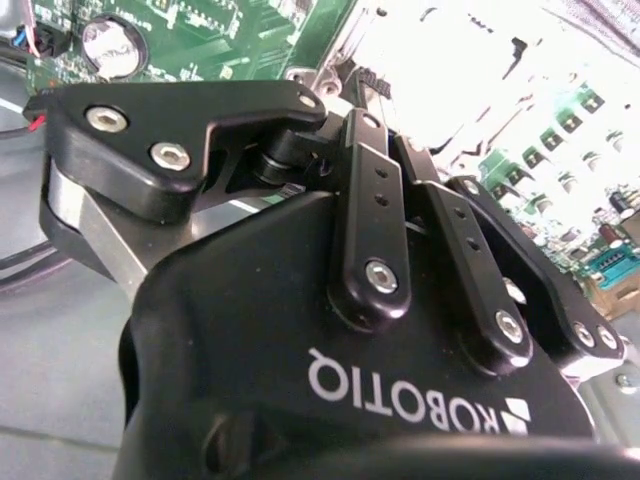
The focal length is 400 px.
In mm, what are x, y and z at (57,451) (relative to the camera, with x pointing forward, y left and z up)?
(98, 65, -53)

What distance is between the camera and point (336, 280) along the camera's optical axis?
0.063 metres

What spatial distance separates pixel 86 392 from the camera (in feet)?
0.358

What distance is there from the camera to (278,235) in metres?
0.070

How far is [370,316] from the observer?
61 mm

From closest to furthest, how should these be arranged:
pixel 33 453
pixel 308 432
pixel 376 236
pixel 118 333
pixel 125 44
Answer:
pixel 308 432, pixel 376 236, pixel 33 453, pixel 118 333, pixel 125 44

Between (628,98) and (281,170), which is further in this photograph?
(628,98)

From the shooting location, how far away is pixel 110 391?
112 mm

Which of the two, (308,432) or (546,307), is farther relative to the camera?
(546,307)

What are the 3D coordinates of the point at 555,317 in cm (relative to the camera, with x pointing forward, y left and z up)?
(8.5, -5.1, -1.7)

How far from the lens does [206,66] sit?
0.157 meters

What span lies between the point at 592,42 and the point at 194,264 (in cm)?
16.8

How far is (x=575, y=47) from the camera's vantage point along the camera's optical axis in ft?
0.486

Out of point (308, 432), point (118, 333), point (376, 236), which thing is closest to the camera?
point (308, 432)

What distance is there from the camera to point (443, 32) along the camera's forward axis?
14.0cm

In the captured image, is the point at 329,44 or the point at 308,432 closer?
the point at 308,432

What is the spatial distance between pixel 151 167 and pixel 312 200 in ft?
0.102

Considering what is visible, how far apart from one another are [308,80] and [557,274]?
0.372 ft

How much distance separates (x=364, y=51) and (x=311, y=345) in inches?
4.90

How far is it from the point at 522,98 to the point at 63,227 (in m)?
0.164

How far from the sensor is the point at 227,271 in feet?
0.197

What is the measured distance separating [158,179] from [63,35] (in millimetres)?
126

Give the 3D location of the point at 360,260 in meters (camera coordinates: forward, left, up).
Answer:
(0.065, -0.007, -0.003)
